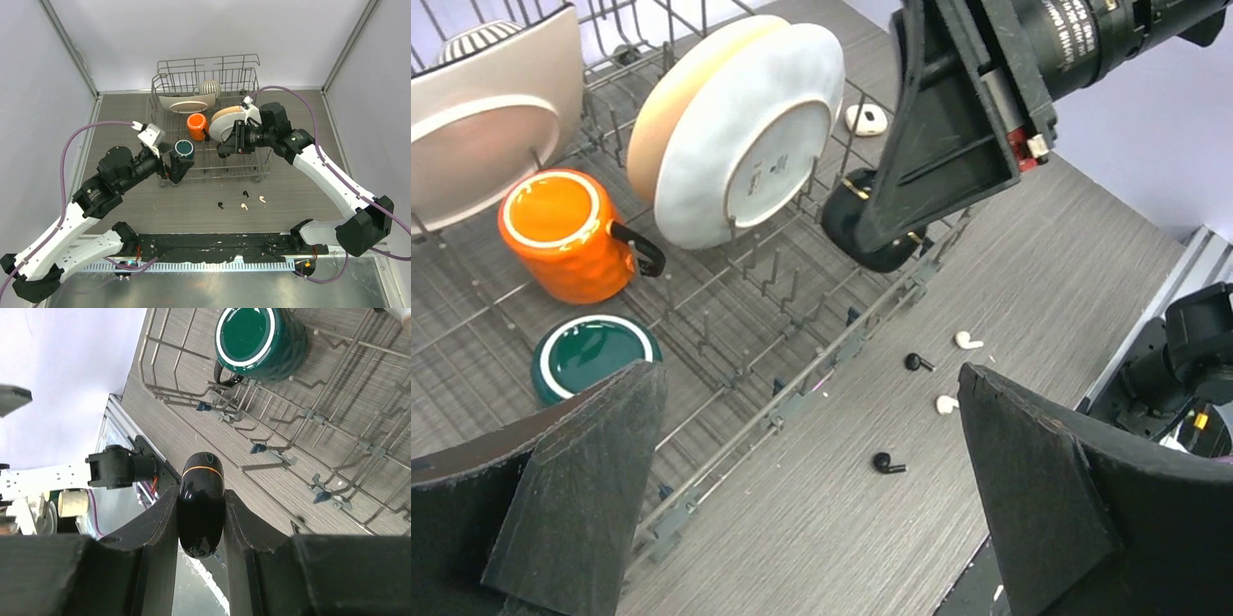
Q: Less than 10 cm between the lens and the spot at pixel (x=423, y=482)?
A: yes
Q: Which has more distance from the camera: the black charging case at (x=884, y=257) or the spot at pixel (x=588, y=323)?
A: the spot at pixel (x=588, y=323)
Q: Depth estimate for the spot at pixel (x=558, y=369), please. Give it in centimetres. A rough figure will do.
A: 32 cm
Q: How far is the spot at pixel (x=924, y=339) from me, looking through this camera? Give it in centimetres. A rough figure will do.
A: 53 cm
